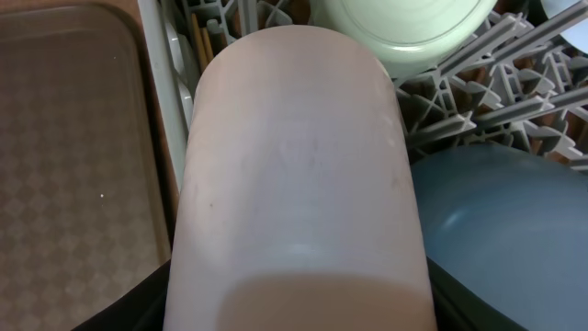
depth check: the point at x=89, y=230 vs the point at x=423, y=213, which is farther
the point at x=89, y=230
depth check: the point at x=474, y=202 vs the point at x=271, y=121, which is farther
the point at x=474, y=202
depth check: the point at x=431, y=289 vs the point at x=480, y=219, which is farther
the point at x=480, y=219
i need the depth for the point at x=398, y=64
Don't use digits.
one hundred eighty-one millimetres
Using depth, how far is the point at x=423, y=213 from the point at x=431, y=289? Don't use digits.
one hundred six millimetres
